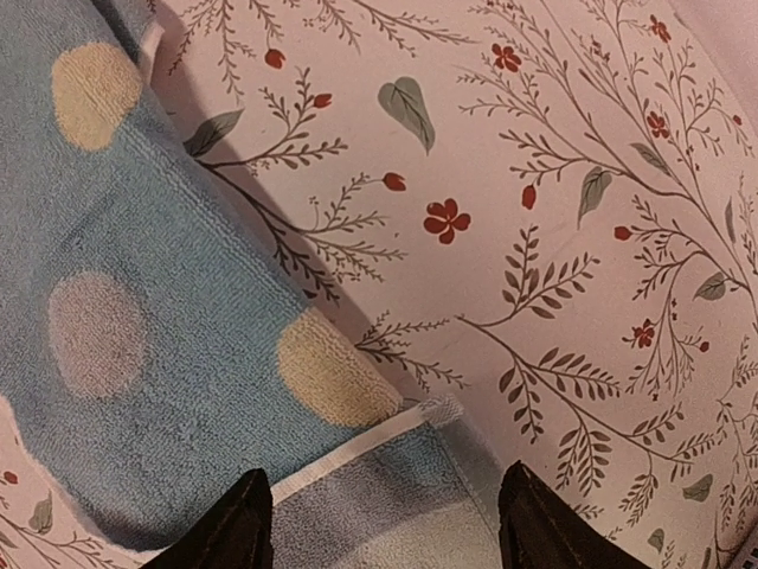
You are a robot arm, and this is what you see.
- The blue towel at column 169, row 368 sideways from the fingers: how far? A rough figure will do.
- 7 cm to the left.
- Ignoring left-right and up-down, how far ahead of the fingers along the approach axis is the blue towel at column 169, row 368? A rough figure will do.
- ~3 cm.
